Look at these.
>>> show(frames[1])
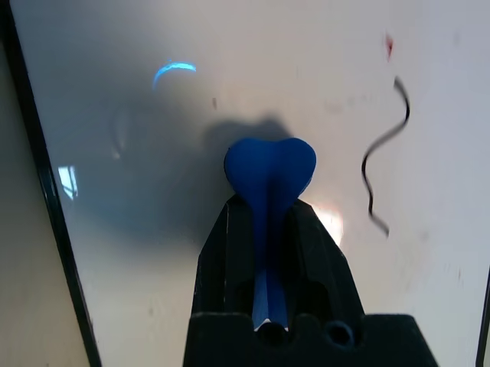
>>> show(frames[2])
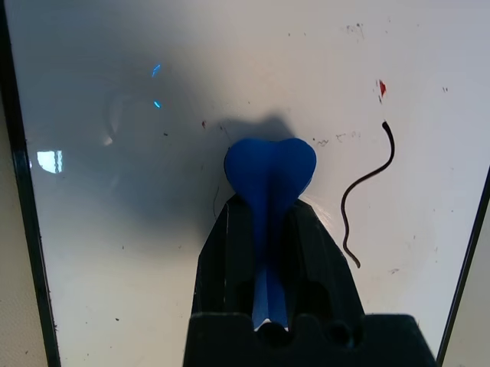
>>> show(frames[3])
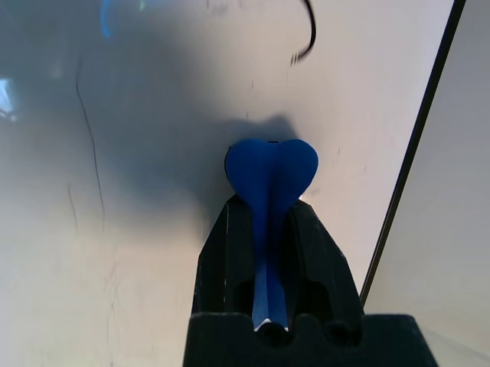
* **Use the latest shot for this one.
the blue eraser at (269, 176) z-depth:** 106 millimetres.
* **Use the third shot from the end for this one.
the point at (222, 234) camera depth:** 95 millimetres.
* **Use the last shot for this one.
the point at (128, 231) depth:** 113 millimetres.
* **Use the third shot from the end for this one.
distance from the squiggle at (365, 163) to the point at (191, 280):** 102 millimetres.
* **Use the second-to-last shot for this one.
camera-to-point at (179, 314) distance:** 147 millimetres.
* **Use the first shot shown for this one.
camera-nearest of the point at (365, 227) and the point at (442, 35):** The point at (442, 35).
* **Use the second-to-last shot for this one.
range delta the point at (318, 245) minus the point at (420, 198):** -64 millimetres.
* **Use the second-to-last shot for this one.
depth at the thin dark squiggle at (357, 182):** 143 millimetres.
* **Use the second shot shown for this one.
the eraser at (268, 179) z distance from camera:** 109 millimetres.
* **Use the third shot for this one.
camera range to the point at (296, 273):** 85 millimetres.
